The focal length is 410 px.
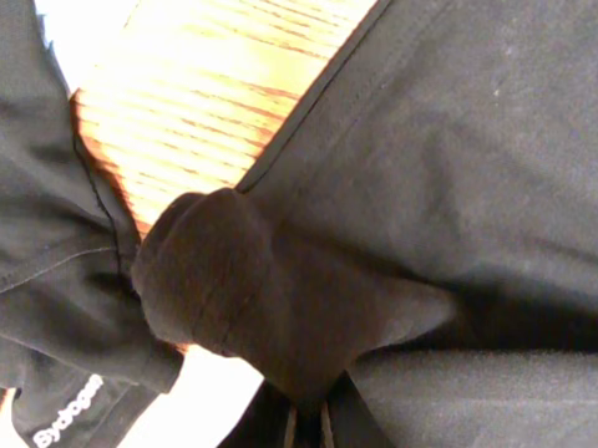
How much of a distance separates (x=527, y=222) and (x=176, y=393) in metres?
0.205

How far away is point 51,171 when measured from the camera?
6.96 inches

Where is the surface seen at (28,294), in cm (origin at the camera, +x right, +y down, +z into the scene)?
(-11.7, 3.1, 17.7)

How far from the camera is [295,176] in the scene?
17.6 cm

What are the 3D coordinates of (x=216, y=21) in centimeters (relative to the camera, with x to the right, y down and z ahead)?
(-3.4, -8.3, 16.7)

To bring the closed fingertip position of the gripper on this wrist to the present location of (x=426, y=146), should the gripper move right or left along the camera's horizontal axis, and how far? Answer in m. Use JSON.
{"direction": "right", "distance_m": 0.052}

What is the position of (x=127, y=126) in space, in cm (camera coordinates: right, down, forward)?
(-7.8, -4.4, 18.6)

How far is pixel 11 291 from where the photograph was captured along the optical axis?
6.98 inches

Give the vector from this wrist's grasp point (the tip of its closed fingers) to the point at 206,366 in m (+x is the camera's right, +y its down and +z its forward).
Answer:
(-0.053, 0.045, 0.129)

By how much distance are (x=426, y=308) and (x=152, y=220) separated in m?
0.135

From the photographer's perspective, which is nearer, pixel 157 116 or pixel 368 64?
pixel 368 64

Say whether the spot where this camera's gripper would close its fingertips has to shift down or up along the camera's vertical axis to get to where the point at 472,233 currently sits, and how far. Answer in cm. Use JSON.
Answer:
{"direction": "up", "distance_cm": 3.0}

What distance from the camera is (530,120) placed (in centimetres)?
16.0

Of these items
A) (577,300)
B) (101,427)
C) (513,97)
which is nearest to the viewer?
(513,97)

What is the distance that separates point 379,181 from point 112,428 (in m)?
0.200

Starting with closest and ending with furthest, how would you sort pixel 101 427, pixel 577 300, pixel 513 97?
pixel 513 97 < pixel 577 300 < pixel 101 427

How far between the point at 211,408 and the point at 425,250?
0.500 feet

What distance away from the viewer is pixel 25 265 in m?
0.179

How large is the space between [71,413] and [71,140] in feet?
0.507

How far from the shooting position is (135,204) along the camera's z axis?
197 mm

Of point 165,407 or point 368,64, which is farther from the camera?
point 165,407

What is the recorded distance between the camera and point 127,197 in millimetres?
197

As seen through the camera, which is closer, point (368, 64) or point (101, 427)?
point (368, 64)

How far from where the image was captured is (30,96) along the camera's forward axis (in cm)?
16.9

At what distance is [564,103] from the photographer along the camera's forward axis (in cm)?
15.7

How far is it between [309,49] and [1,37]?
0.405 feet

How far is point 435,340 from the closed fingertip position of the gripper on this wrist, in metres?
0.111
